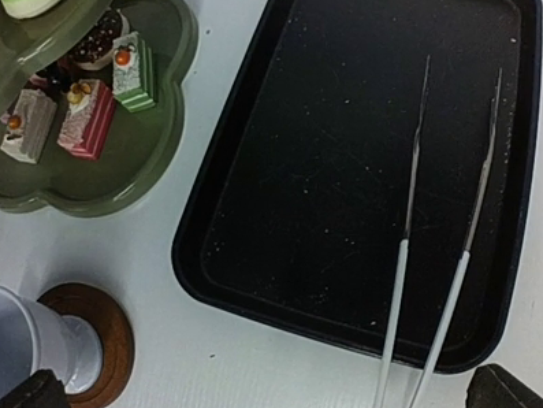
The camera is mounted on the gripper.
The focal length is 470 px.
Prompt: Are the camera and the spot at pixel <167, 175> separated by more than 0.19 m?
Response: yep

Prompt: Checking: how far is the spot at pixel <215, 221> from my camera right now, in metres? Answer in a sentence.
Response: Looking through the camera, the spot at pixel <215, 221> is about 0.367 m away.

Prompt: From the camera's point of view, is the spot at pixel <151, 147> more than 1 m away?
Response: nope

Prompt: What distance separates the spot at pixel <156, 54> from the spot at pixel <167, 175>, in metres? Answer in a sentence.
Response: Taking depth into account, the spot at pixel <156, 54> and the spot at pixel <167, 175> are 0.127 m apart.

